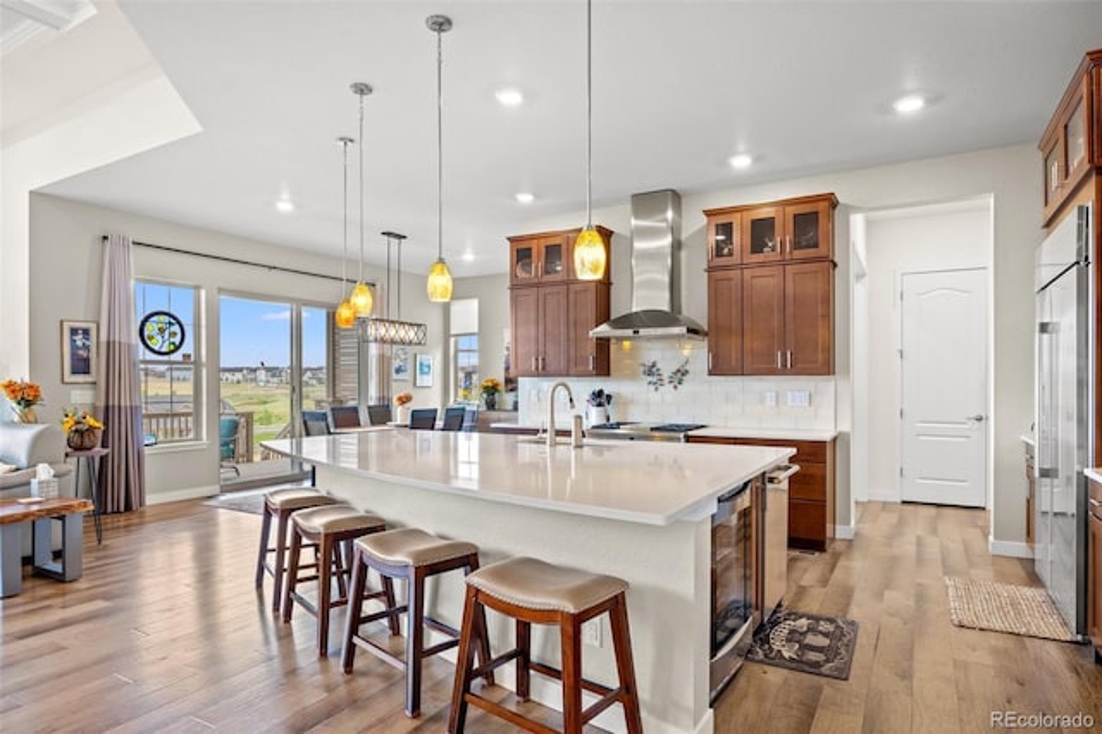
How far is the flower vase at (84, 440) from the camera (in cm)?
487.9
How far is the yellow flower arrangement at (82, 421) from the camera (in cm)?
490.2
